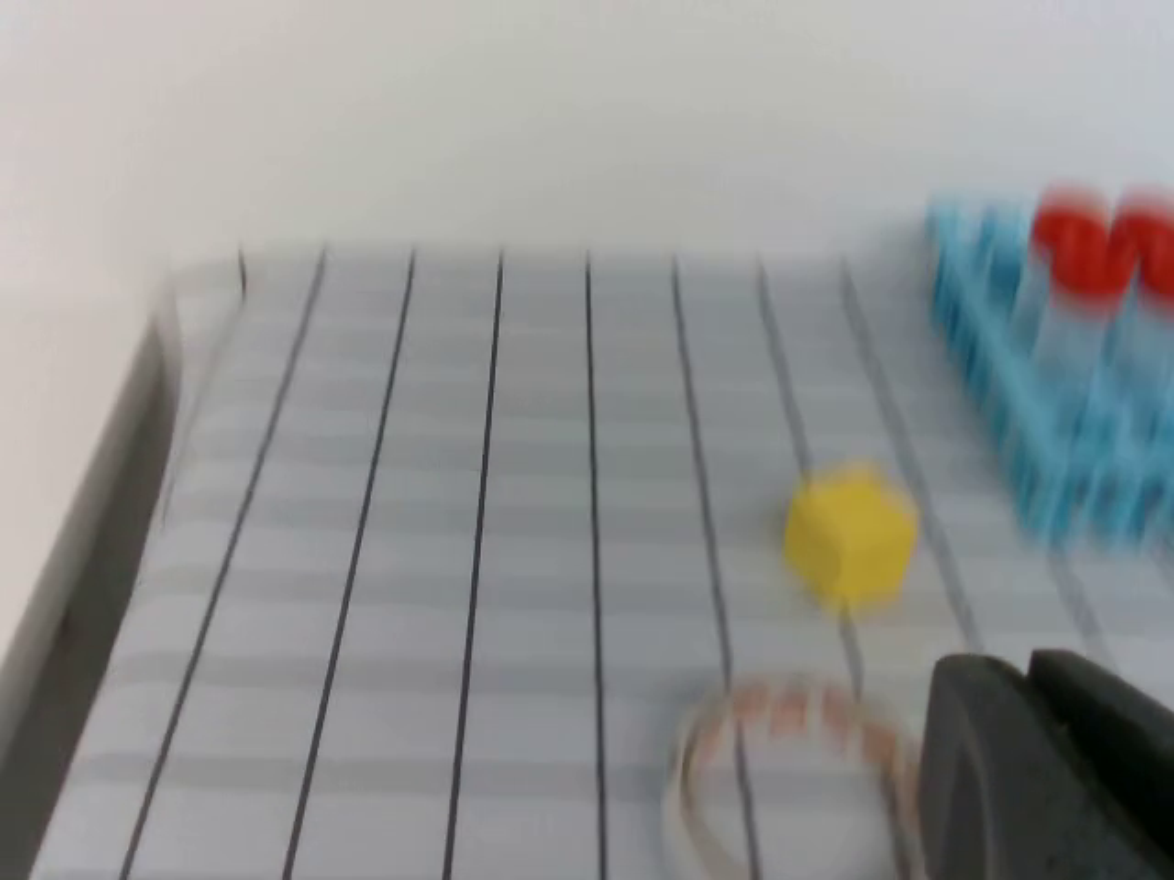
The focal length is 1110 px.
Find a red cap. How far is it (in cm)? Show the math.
Location: (1090, 275)
Edge pixels: (1095, 248), (1095, 310)
Size in pixels = 310 − 248 = 62 px
Physical size ≈ 2.5 cm
Depth = focal length × physical size ÷ size in pixels = 1110 × 2.5 ÷ 62 = 44.8 cm
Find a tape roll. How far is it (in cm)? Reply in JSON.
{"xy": [797, 706], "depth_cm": 41.9}
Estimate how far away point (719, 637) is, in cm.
45.7
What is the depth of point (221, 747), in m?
0.398
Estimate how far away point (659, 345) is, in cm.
62.6
